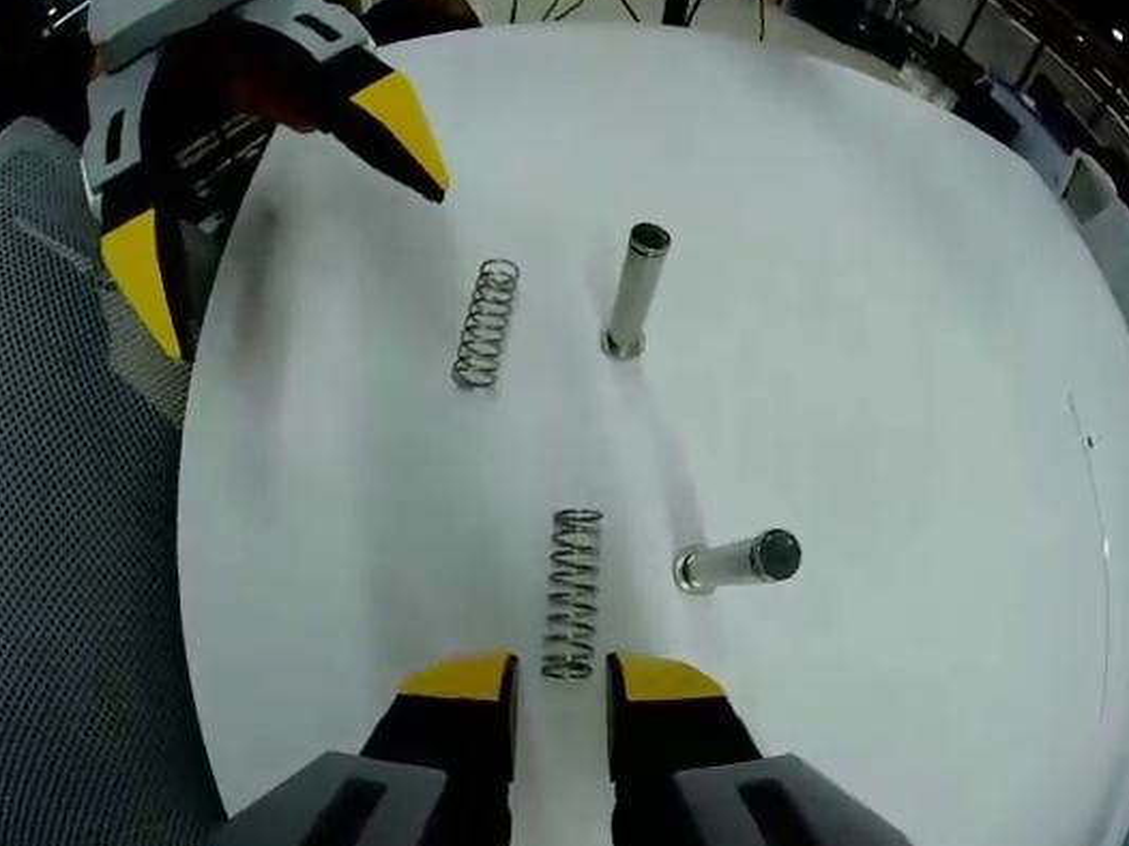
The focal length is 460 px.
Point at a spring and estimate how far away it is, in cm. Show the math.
Pixel: (578, 529)
Endpoints: (566, 680), (579, 510)
Apparent size = sqrt((579 - 566)**2 + (680 - 510)**2) = 170 px
Real size ~ 5.4 cm
Depth = focal length * real size / apparent size = 460 * 5.4 / 170 = 14.6 cm
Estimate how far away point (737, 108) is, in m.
0.232
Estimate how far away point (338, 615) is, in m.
0.136
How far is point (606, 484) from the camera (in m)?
0.149
